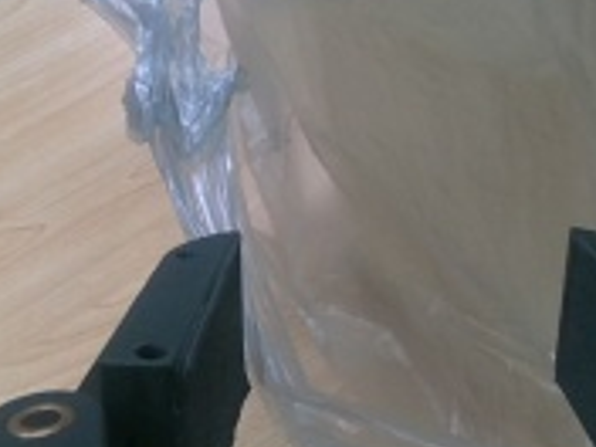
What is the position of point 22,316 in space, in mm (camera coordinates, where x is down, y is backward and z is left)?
(32, -252, 93)

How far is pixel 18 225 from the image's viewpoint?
284mm

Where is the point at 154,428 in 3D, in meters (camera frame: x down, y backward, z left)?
(0.020, -0.070, 0.014)

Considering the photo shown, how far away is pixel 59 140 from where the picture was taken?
31.6 centimetres

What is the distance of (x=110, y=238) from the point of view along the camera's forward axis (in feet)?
0.890

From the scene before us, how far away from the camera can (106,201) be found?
11.21 inches

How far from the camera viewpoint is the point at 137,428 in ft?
0.230

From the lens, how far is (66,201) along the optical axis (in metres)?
0.288

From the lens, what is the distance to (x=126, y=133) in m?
0.311

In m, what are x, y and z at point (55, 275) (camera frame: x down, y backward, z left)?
(0.019, -0.263, 0.085)

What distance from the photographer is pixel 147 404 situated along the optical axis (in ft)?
0.229

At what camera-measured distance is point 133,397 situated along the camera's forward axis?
0.070 m
